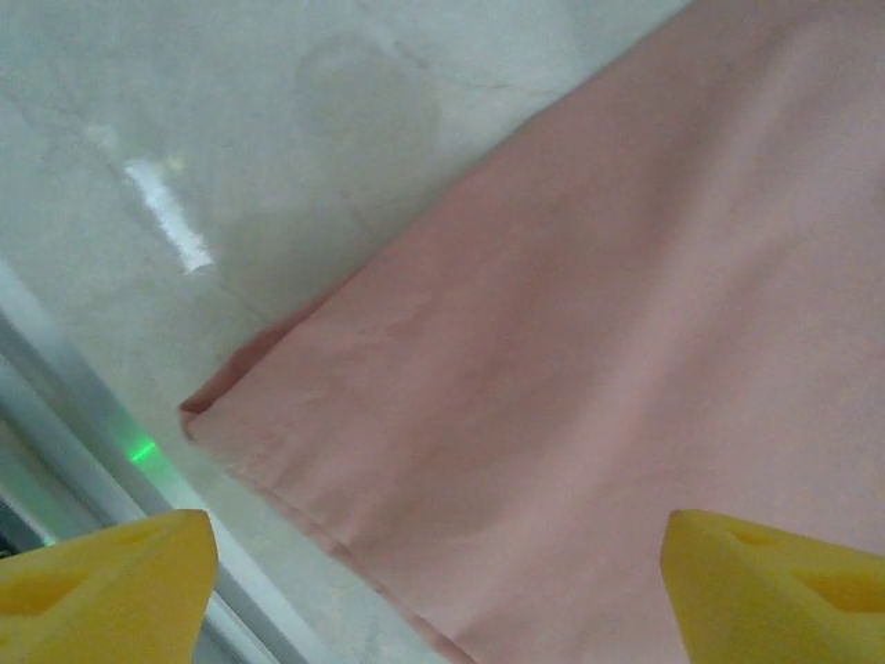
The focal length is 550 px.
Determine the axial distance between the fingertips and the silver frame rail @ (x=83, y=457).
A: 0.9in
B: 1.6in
B

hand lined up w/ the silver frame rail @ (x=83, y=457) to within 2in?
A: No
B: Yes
A

